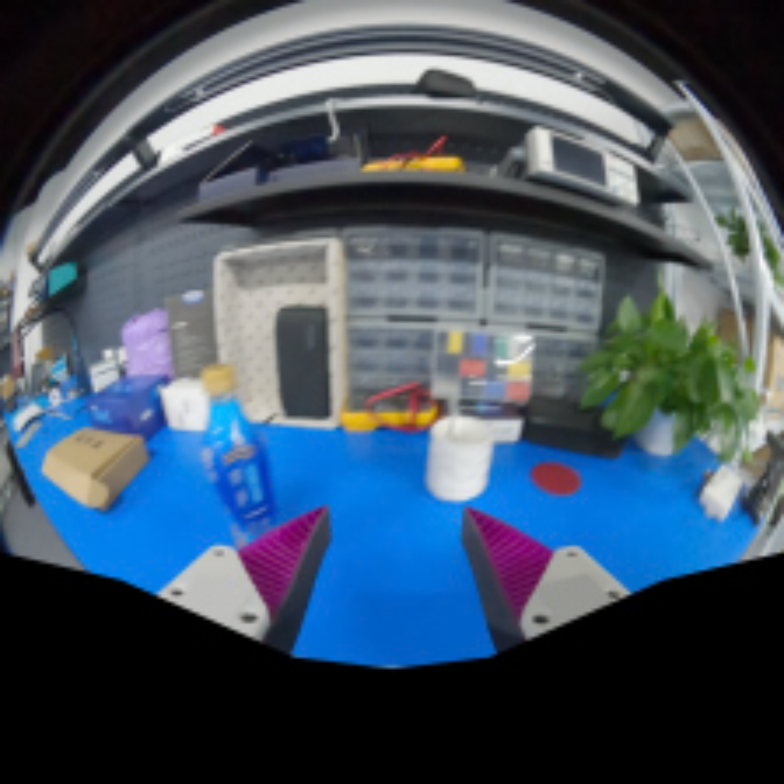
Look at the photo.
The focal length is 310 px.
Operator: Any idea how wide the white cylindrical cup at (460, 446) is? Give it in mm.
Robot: Approximately 81 mm.
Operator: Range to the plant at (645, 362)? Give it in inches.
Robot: About 15.6 in.
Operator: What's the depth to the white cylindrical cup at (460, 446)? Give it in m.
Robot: About 0.354 m.
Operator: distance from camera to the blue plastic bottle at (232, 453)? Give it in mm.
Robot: 251 mm or so.
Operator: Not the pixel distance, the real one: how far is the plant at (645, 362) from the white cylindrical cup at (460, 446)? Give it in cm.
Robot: The distance is about 38.5 cm.
